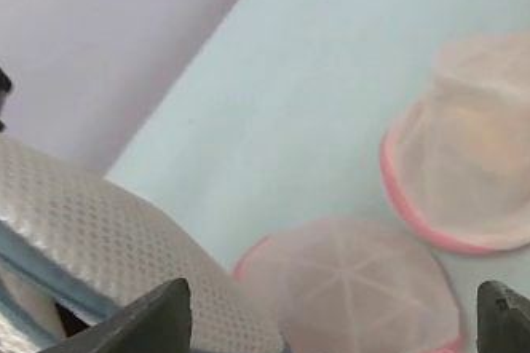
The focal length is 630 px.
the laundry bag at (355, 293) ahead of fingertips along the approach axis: 5.6in
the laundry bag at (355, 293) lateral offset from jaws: 0.5in to the right
